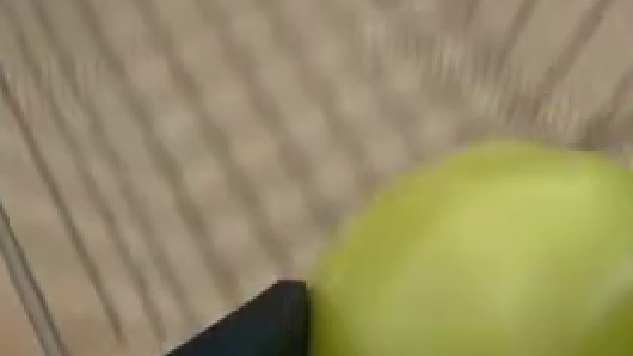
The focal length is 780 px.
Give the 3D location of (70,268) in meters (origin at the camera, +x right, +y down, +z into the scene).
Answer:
(-0.104, 0.039, 0.352)

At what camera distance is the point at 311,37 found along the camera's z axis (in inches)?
15.14

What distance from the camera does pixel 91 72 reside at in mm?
385

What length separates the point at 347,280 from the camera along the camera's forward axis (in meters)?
0.103

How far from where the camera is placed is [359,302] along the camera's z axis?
99 mm

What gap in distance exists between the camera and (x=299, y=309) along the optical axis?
0.323 ft

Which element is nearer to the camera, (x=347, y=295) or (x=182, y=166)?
(x=347, y=295)

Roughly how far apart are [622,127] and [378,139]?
117 millimetres

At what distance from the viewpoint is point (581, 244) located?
0.309 feet

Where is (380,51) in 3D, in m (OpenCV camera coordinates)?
(0.033, -0.062, 0.379)

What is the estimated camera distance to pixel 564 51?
1.219 feet

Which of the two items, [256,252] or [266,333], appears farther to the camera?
[256,252]

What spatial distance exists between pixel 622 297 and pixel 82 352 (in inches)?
11.32

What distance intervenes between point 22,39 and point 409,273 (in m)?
0.341

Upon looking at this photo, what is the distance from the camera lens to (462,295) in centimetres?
9.3

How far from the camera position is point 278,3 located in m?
0.392

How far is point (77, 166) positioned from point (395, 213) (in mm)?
287

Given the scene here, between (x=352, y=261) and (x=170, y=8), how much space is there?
0.314m

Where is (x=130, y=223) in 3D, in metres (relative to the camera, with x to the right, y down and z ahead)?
(-0.080, 0.020, 0.357)

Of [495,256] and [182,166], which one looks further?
[182,166]

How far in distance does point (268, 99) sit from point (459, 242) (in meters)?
0.283
